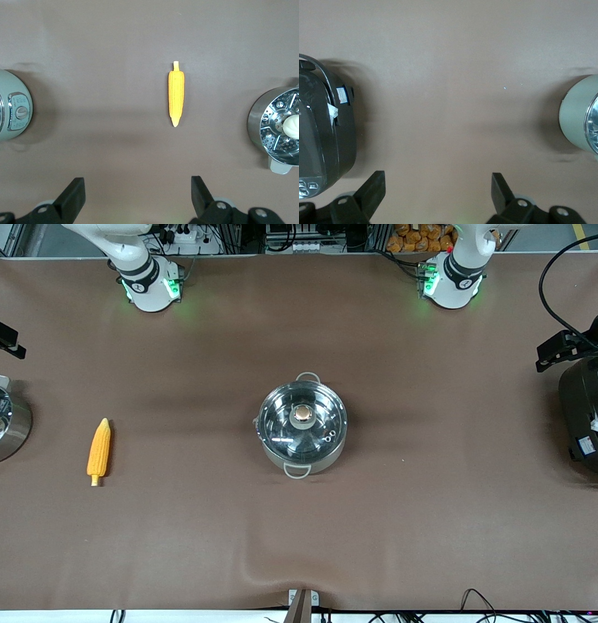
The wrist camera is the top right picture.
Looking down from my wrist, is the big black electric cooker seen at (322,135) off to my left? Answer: yes
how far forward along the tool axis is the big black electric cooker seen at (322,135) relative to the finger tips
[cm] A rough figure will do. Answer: 28 centimeters
